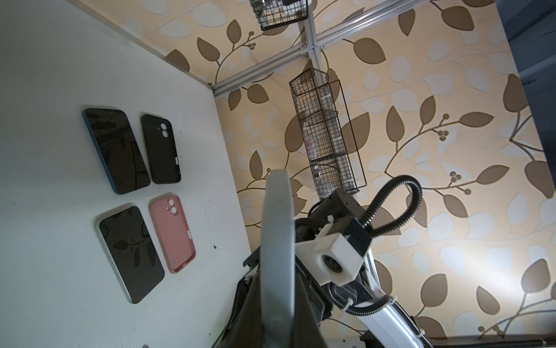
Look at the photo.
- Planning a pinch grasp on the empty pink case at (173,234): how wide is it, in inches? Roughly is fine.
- 3 inches
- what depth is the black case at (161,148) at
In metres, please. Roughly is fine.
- 0.45 metres
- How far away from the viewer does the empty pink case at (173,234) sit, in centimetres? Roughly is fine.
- 43 centimetres
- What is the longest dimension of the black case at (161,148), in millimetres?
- 156 millimetres
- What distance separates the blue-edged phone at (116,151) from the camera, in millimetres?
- 356 millimetres
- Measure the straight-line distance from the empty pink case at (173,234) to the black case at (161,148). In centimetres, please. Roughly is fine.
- 19 centimetres
